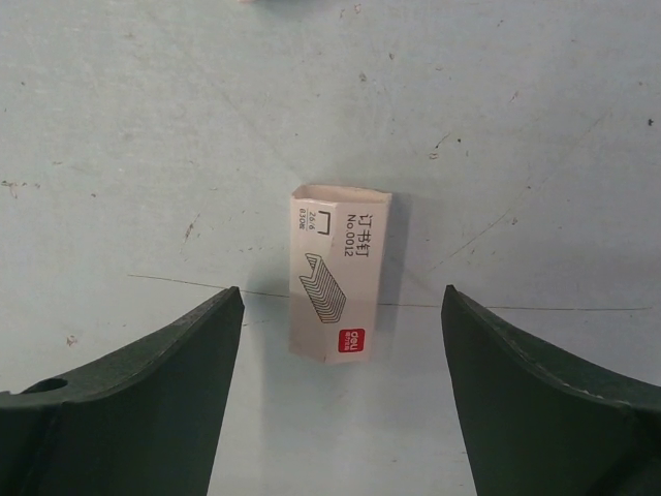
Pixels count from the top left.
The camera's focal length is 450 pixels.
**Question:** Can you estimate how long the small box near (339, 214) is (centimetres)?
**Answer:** I'd say 5.7 centimeters.

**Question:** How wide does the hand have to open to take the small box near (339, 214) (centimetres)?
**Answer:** The small box near (339, 214): about 2.8 centimeters.

